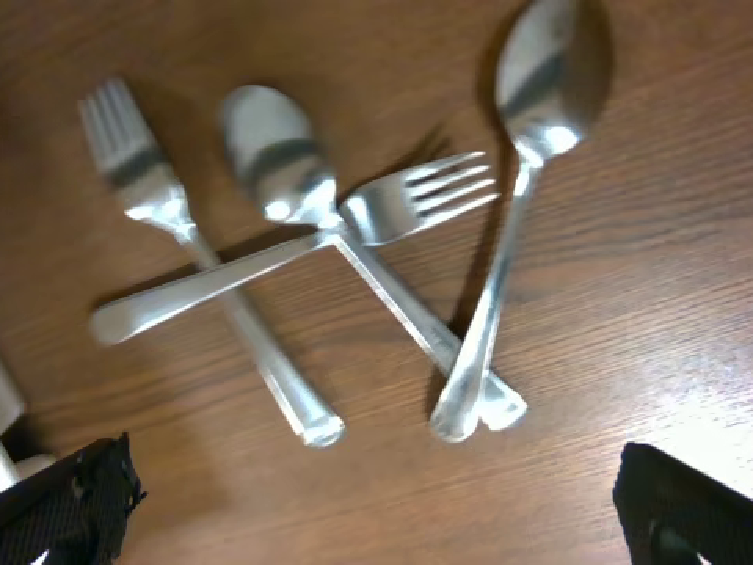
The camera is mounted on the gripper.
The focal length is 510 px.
> To slide the fork at (403, 203) until it touches the metal utensil at (554, 76), which way, right or left, must the fork at (403, 203) be pushed as seen in the image?
right
> If I poke the right side of the fork at (403, 203), as seen in the image, does it move closer to the metal utensil at (554, 76)?
no
